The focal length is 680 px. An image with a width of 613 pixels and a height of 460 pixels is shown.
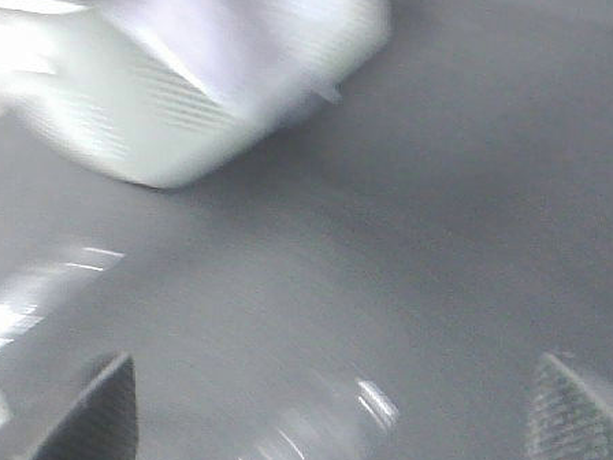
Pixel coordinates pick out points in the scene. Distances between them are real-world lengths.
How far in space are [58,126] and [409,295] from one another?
35.6cm

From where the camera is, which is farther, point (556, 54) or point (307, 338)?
point (556, 54)

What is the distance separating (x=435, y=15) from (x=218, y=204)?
32.3 cm

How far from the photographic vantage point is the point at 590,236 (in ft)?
1.604

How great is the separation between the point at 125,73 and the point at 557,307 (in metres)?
0.357

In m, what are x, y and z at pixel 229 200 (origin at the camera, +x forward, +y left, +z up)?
(0.583, 0.066, 0.025)

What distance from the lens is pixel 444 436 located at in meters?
0.407

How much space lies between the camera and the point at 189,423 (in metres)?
0.448

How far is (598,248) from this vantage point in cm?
48.0

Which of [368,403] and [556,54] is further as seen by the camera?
[556,54]

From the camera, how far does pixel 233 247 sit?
1.791ft

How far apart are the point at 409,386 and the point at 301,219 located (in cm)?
17.5

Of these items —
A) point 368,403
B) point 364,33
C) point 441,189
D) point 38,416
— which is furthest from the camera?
point 364,33

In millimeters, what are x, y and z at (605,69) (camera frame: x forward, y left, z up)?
(611, -270, 145)

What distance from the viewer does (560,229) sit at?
49.9 centimetres

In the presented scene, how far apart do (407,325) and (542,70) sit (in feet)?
1.006

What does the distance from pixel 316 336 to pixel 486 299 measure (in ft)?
0.393

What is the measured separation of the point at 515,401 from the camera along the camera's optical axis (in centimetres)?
41.3

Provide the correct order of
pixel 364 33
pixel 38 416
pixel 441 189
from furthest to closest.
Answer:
pixel 364 33, pixel 441 189, pixel 38 416

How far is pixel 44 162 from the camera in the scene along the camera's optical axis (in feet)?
2.195

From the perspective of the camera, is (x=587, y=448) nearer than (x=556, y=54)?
Yes

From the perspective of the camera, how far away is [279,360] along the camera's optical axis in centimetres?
46.7

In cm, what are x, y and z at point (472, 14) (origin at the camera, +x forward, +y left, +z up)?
(70.7, -17.3, 22.4)
